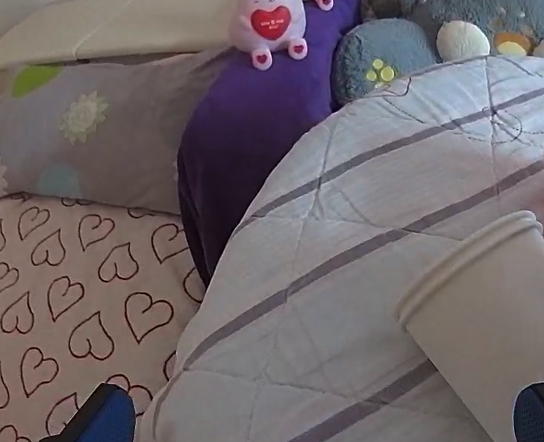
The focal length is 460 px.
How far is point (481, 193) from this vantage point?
0.250 meters

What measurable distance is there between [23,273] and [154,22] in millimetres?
676

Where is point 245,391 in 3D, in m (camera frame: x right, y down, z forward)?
(-0.013, 0.074, 0.192)

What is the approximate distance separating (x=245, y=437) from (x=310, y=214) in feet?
0.413

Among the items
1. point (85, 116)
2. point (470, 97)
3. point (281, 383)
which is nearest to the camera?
point (281, 383)

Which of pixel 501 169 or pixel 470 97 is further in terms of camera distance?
pixel 470 97

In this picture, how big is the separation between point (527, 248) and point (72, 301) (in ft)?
2.522

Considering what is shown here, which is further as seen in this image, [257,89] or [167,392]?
[257,89]

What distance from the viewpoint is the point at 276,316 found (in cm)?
21.4

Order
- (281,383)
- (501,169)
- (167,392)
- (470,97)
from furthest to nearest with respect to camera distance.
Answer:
(470,97), (501,169), (167,392), (281,383)

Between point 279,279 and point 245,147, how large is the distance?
1.159 ft

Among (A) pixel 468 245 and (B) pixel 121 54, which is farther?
(B) pixel 121 54

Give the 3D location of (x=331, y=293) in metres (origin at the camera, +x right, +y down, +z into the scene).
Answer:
(0.028, 0.034, 0.217)

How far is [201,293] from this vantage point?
0.722m

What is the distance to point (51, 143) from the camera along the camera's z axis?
89.3 cm

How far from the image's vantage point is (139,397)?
0.628m

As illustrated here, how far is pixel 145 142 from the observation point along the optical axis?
32.68 inches

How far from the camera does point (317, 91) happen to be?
64.3 centimetres

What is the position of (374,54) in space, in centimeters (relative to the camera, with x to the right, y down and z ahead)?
(16.9, -28.7, 73.8)

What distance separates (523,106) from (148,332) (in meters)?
0.608

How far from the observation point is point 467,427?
16.5 cm

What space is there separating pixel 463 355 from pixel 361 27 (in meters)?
0.723

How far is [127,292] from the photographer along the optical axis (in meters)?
0.749
